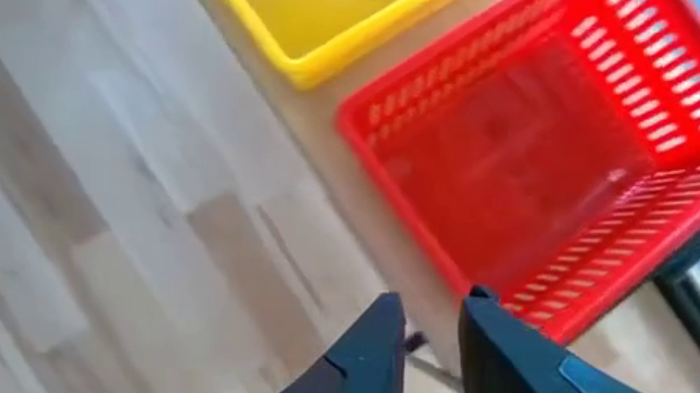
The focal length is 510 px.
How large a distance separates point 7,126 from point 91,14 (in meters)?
0.099

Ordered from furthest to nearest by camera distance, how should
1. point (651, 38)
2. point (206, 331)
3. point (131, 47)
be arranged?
point (131, 47), point (206, 331), point (651, 38)

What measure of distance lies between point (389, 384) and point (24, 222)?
1.190ft

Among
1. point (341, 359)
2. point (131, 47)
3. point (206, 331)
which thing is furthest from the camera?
point (131, 47)

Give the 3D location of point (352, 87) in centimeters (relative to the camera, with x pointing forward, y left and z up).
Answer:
(23.7, -0.2, 5.0)

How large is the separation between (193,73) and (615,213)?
30.3 cm

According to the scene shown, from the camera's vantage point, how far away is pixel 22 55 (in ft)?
1.228

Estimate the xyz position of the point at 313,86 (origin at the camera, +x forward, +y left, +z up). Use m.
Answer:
(0.235, 0.016, 0.050)

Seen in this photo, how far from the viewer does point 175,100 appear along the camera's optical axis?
1.247ft

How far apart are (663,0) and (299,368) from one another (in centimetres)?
30.1

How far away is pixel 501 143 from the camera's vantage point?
0.240m

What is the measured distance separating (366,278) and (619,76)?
0.213 metres

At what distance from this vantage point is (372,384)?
6.4 cm

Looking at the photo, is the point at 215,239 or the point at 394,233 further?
the point at 215,239

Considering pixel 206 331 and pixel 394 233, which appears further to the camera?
pixel 206 331

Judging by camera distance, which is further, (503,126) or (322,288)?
(322,288)

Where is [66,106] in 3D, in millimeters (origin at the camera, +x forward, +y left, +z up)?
(370, 199, 63)

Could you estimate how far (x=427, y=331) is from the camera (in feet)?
0.724

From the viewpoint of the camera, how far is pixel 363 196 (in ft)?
0.746

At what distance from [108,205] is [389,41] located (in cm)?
23.4

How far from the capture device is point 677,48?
211 millimetres

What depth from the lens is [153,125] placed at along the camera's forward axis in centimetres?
37.5

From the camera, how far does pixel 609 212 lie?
238 mm
